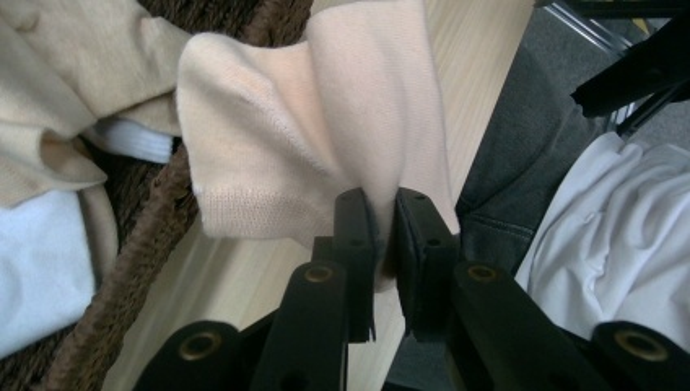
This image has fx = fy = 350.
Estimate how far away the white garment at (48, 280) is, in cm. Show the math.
Real size ≈ 6.9 cm
Edges: (48, 193), (48, 334)
Size in pixels = 334 - 193 = 141 px
Depth = focal length × real size / size in pixels = 350 × 6.9 / 141 = 17.1 cm
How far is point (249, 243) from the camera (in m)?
0.222
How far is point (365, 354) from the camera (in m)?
0.236
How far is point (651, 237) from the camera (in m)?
0.290
